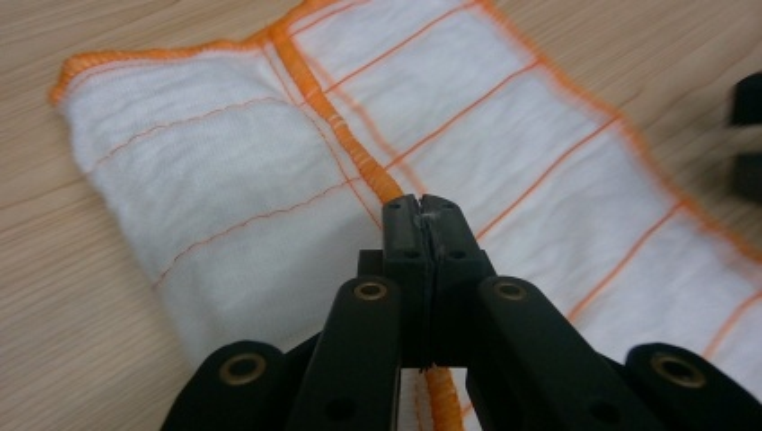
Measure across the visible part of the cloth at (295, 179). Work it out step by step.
Real span: about 24.7 cm
Edge pixels: (80, 167), (691, 202)
Span in pixels = sqrt((691 - 80)^2 + (202 - 167)^2) = 612 px
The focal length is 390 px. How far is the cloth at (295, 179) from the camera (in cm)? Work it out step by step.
Distance from the camera = focal length * real span / span in pixels = 390 * 24.7 / 612 = 15.7 cm
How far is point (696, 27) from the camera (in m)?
0.22
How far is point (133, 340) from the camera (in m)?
0.12
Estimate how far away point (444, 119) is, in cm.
16.9
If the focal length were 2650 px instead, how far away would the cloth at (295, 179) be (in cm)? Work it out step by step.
Distance from the camera = focal length * real span / span in pixels = 2650 * 24.7 / 612 = 107.0 cm
